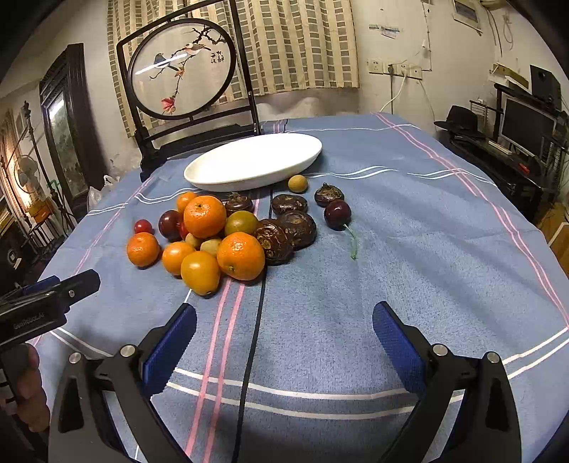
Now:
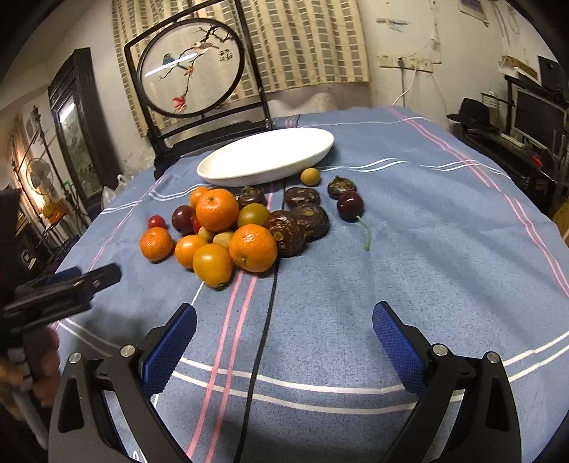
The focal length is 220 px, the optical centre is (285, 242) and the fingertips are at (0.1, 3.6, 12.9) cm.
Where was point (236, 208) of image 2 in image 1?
[224, 215]
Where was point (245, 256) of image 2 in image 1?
[233, 264]
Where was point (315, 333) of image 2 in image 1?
[304, 342]
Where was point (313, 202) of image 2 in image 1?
[300, 210]
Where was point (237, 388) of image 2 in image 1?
[228, 396]
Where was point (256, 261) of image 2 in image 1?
[244, 269]
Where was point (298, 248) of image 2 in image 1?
[286, 256]
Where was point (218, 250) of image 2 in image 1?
[206, 258]
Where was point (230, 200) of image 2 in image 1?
[218, 207]
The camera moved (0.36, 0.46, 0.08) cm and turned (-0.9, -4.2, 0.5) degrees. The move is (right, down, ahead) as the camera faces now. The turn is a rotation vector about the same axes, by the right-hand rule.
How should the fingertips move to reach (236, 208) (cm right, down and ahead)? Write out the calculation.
Match in image 1: (224, 215)
Lens distortion: small
Corrected for the turn = (224, 215) rotated by (0.9, 4.2, -0.5) degrees = (241, 212)
Parallax in x = 241 - 236 = 5 px, too small to triangulate
Depth by eye ≈ 21.6 cm
Right of the camera ≈ -5.0 cm
Down from the camera ≈ -3.4 cm
Offset = (right, down, depth) - fingertips = (-5.0, -3.4, 21.6) - (0.1, 3.6, 12.9) = (-5.1, -7.0, 8.7) cm
Would closing now pinch that exact spot? no
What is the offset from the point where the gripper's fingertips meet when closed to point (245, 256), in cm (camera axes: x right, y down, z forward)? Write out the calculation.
Match in image 1: (233, 264)
Lens distortion: small
Corrected for the turn = (233, 264) rotated by (0.9, 4.2, -0.5) degrees = (250, 261)
Parallax in x = 250 - 245 = 5 px, too small to triangulate
Depth by eye ≈ 18.0 cm
Right of the camera = (x - centre x) × depth / focal length = (245 - 285) × 18.0 / 220 = -3.3 cm
Down from the camera = (y - centre y) × depth / focal length = (256 - 242) × 18.0 / 220 = 1.1 cm
Offset = (right, down, depth) - fingertips = (-3.3, 1.1, 18.0) - (0.1, 3.6, 12.9) = (-3.4, -2.5, 5.1) cm
Would closing now pinch that exact spot? no
